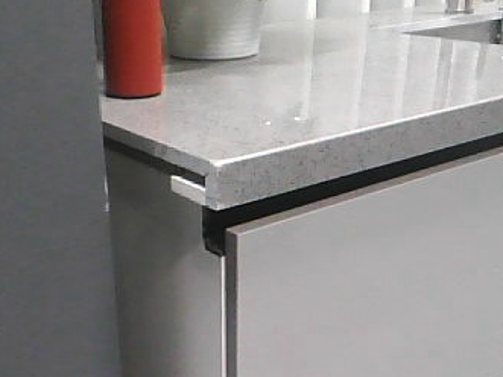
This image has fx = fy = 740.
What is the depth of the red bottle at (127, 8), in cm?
84.6
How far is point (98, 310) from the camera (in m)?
0.610
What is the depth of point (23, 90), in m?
0.507
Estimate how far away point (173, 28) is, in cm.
110.9
